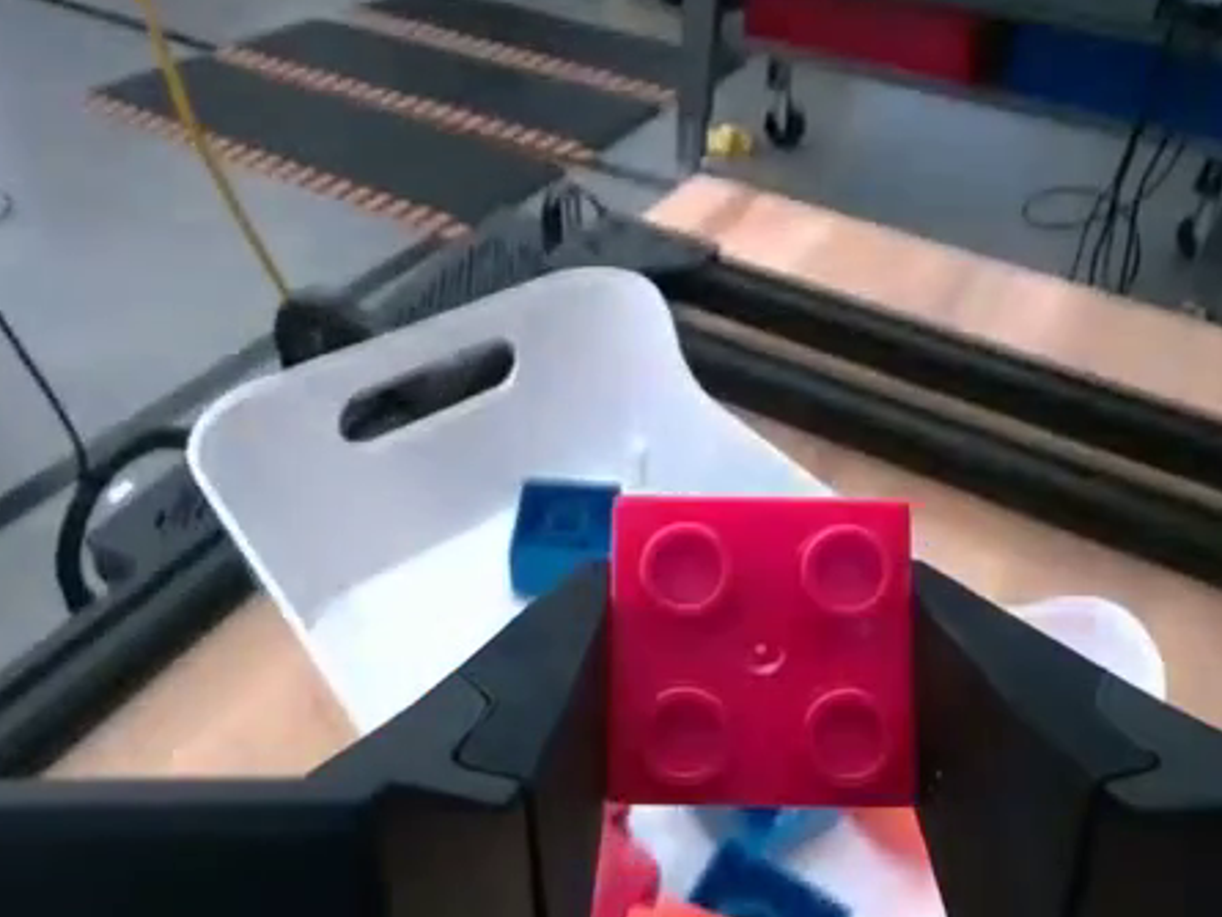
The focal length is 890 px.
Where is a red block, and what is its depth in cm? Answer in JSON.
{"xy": [762, 580], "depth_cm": 9.5}
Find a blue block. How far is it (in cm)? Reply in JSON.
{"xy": [745, 890], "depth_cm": 20.8}
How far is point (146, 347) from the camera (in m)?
1.59
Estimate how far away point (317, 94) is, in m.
2.51
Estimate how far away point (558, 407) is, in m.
0.29
